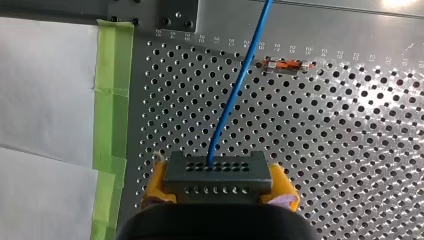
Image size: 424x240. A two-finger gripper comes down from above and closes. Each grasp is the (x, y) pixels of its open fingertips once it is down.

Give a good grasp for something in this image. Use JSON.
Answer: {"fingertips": [[280, 81], [285, 48]]}

